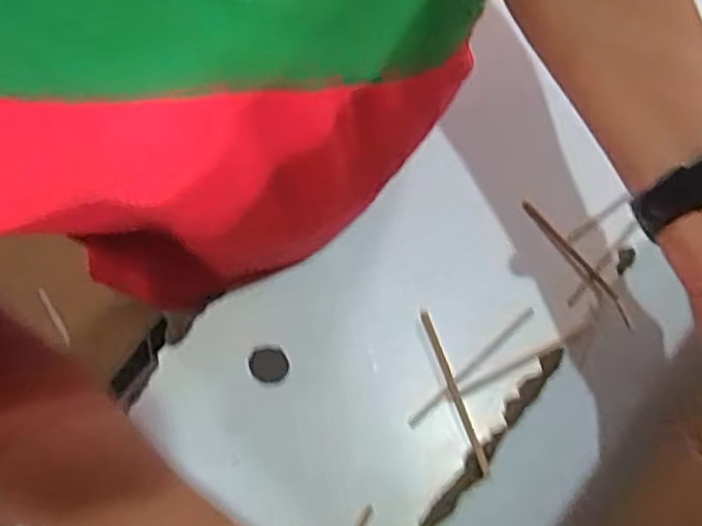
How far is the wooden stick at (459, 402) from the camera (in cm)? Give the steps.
Opposite edges: (422, 310), (487, 475)
Physical span ≈ 11.0 cm
Span in pixels = √((487 − 422)² + (475 − 310)²) = 177 px
Focal length ≈ 710 px
Depth = focal length × physical span ÷ span in pixels = 710 × 11.0 ÷ 177 = 44.1 cm
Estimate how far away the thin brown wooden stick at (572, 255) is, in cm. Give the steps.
Opposite edges: (522, 201), (631, 323)
Physical span ≈ 10.8 cm
Span in pixels = √((631 − 522)² + (323 − 201)²) = 164 px
Depth = focal length × physical span ÷ span in pixels = 710 × 10.8 ÷ 164 = 46.8 cm
